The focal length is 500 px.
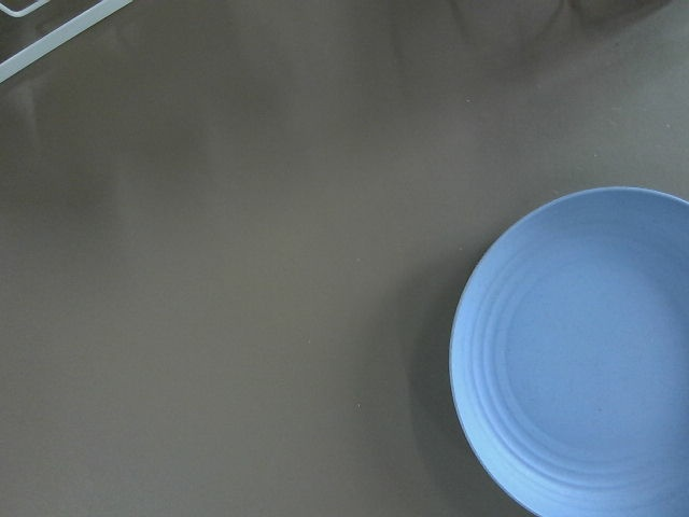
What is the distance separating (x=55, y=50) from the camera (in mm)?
341

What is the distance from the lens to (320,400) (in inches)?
13.47

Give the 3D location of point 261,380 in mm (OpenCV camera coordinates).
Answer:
(-57, 81, 341)

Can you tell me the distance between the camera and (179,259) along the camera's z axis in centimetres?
34.1

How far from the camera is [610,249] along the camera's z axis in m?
0.35

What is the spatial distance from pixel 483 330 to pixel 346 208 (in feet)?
0.41

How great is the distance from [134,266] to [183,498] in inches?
6.30

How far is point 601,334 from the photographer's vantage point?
348 mm

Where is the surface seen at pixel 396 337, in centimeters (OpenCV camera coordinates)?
(3.6, 5.2, 34.5)

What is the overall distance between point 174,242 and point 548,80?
11.13 inches

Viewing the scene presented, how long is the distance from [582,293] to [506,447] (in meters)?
0.12

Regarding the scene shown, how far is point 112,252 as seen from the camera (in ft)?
1.11

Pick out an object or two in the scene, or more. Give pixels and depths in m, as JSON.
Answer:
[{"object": "light blue plate", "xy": [581, 355], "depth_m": 0.348}]

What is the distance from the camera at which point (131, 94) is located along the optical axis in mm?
342

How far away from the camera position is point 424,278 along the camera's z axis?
347 millimetres
